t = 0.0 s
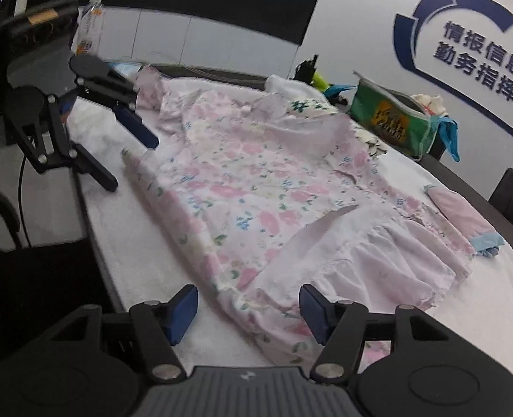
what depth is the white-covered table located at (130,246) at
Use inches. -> Close to 7.1 inches.
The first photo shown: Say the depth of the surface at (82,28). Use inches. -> About 18.0 inches.
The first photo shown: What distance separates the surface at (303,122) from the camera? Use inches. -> Its depth is about 15.9 inches.
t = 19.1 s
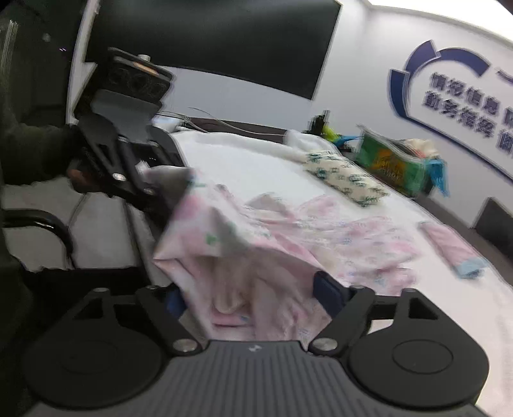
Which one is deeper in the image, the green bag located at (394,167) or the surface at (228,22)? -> That's the surface at (228,22).
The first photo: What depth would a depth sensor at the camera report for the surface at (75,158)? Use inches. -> It's about 7.7 inches away.
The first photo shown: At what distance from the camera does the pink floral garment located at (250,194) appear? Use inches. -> 10.2 inches or so.
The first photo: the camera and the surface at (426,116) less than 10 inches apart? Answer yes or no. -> no
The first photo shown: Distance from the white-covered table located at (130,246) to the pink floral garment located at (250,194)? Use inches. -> Estimated: 4.8 inches.
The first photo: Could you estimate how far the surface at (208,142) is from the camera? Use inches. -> About 13.6 inches.
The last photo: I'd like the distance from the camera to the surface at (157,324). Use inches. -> Looks like 2.5 inches.
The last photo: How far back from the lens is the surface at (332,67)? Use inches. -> 98.5 inches or so.
